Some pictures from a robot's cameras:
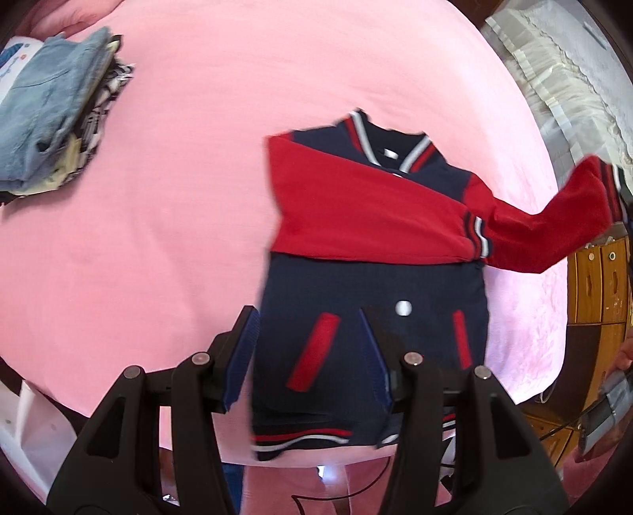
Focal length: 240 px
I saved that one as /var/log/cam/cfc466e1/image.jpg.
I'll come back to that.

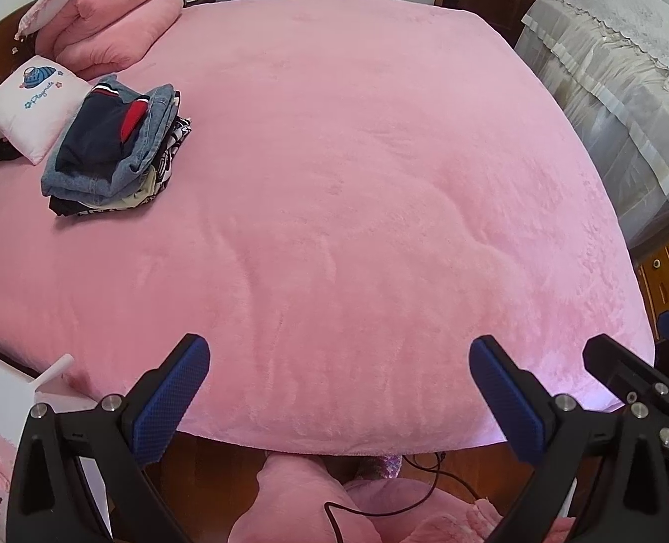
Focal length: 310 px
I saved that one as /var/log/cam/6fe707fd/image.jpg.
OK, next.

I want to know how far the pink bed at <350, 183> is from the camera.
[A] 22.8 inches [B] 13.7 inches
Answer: [A]
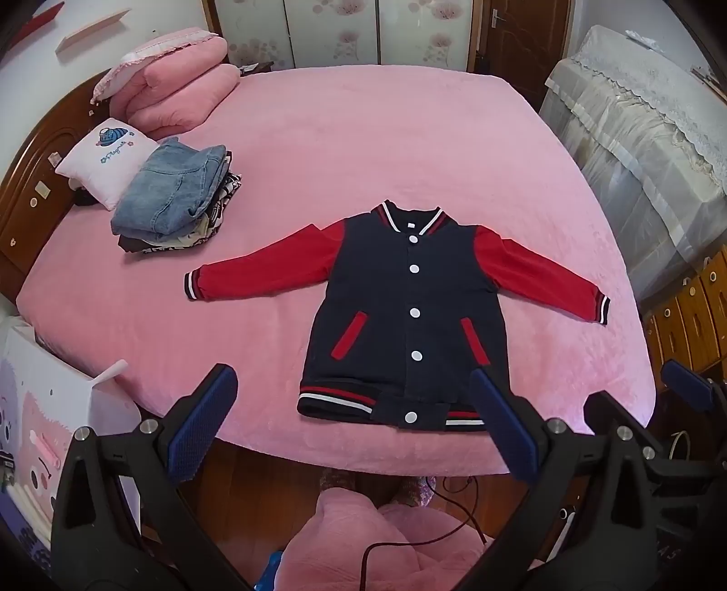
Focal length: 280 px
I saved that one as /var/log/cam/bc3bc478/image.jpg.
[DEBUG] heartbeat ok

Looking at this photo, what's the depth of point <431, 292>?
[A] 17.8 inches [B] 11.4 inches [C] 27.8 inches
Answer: [A]
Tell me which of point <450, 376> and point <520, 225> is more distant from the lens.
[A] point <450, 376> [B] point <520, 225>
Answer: [B]
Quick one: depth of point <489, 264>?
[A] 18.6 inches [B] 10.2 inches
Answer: [A]
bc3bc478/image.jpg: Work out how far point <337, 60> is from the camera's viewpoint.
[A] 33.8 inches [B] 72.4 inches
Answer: [B]
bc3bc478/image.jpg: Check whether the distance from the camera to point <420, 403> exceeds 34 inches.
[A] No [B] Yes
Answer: [A]
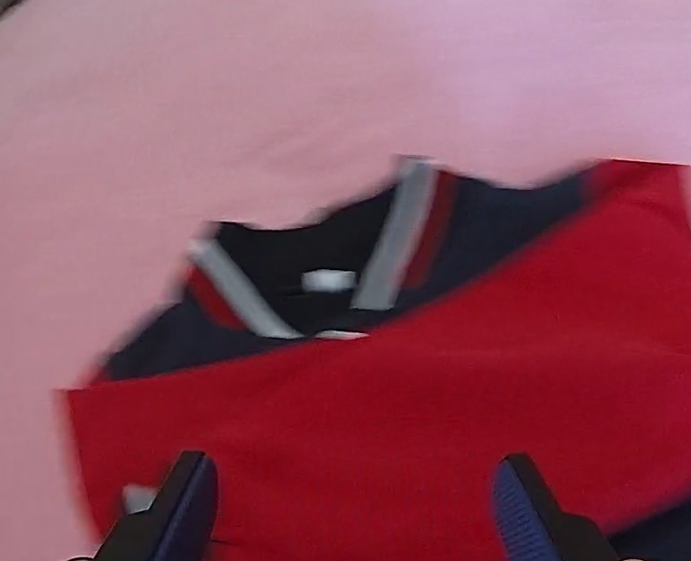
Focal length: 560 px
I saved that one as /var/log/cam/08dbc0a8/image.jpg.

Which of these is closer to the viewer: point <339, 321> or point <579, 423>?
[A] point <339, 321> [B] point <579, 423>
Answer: [B]
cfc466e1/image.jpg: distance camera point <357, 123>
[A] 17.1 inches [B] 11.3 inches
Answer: [B]
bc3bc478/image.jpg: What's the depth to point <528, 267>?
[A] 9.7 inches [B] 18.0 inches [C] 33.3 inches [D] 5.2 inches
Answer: [B]
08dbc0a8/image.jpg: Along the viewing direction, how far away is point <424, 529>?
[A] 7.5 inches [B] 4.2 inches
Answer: [A]
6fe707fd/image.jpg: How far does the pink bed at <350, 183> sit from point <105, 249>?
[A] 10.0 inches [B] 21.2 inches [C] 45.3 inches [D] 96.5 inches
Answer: [B]
